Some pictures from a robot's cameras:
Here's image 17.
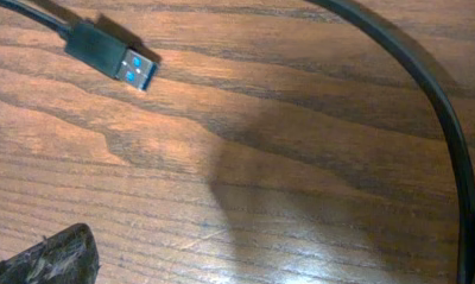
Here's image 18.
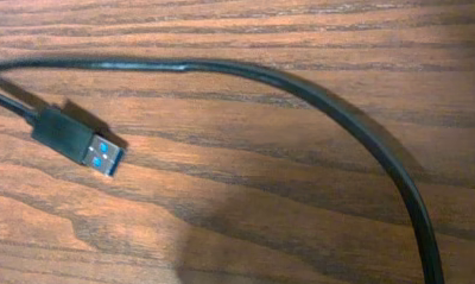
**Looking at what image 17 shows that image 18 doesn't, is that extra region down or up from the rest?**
down

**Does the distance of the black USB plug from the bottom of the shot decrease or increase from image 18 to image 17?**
increase

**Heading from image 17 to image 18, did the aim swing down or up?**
up

